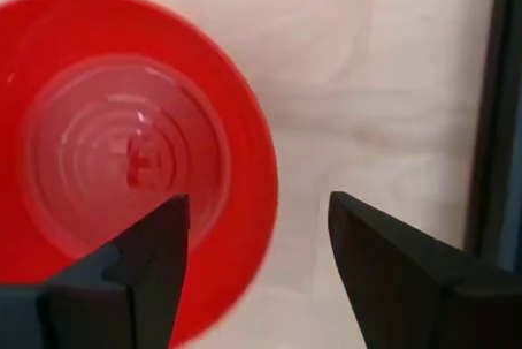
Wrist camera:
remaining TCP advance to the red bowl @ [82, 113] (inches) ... 2.0
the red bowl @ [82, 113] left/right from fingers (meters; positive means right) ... -0.067
